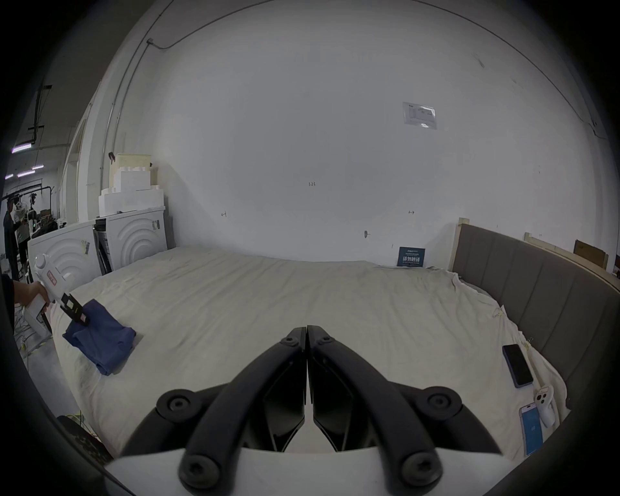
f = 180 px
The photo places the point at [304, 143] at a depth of 99.7 cm.
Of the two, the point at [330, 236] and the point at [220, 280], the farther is the point at [330, 236].
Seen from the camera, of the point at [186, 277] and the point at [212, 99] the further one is the point at [212, 99].
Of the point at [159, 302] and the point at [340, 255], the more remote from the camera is the point at [340, 255].
